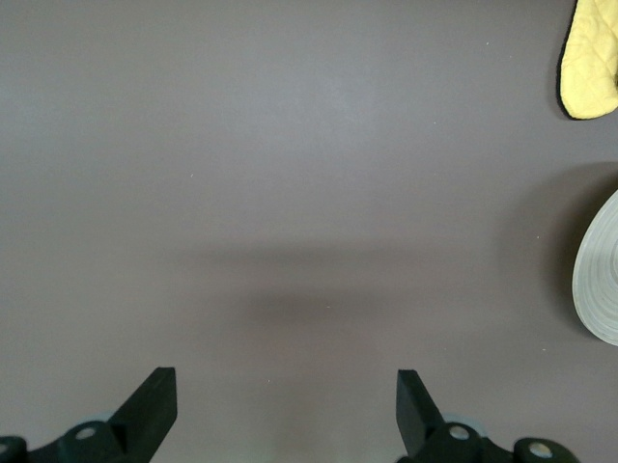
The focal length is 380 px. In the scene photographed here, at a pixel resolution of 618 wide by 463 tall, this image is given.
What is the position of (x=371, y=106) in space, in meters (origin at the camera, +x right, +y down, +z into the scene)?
(0.086, -0.187, 0.541)

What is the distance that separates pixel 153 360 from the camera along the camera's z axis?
0.62m

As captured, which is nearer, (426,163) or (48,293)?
(426,163)

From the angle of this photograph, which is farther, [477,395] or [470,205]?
[477,395]

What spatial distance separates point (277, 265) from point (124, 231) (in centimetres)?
24.4

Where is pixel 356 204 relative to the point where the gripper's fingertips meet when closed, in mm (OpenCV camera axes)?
(78, -109, 402)

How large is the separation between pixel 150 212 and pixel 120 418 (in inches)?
19.78

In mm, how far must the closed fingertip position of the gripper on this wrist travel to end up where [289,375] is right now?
486

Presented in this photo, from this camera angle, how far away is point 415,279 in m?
0.59

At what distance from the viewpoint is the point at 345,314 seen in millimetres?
598

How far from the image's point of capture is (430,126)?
1.791 feet

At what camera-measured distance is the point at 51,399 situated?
0.63m

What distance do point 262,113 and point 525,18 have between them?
0.39 metres

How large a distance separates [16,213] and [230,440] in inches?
19.91

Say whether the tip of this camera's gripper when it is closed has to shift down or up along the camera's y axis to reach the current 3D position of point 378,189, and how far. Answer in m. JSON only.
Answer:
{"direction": "up", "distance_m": 0.132}

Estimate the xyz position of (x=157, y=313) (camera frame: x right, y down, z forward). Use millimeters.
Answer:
(-249, 126, 602)

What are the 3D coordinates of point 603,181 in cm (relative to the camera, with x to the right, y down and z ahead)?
(43.7, -8.1, 55.7)

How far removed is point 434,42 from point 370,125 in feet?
0.47

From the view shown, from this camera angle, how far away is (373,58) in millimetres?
529

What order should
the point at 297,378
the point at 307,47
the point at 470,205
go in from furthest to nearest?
the point at 297,378 > the point at 470,205 > the point at 307,47

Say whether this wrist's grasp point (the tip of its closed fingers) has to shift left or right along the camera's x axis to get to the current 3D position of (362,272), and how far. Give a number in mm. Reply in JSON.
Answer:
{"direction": "right", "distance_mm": 89}

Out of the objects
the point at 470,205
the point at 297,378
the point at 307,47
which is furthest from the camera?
the point at 297,378

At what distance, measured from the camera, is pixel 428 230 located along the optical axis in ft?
1.88

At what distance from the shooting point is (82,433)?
0.10m

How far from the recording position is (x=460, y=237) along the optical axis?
57.5 centimetres

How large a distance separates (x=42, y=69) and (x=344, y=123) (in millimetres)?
443
